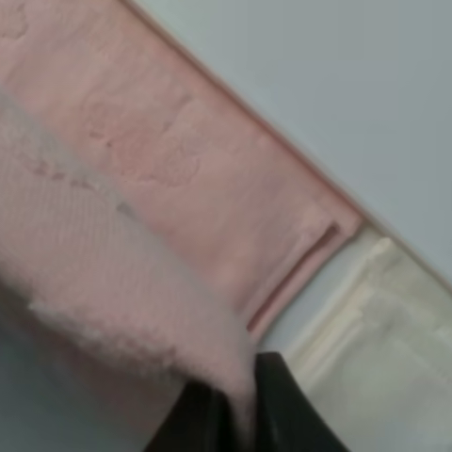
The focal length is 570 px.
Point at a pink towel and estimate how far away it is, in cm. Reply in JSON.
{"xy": [201, 173], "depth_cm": 23.1}
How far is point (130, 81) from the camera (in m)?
0.232
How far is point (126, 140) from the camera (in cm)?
22.8
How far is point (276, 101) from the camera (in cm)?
24.4
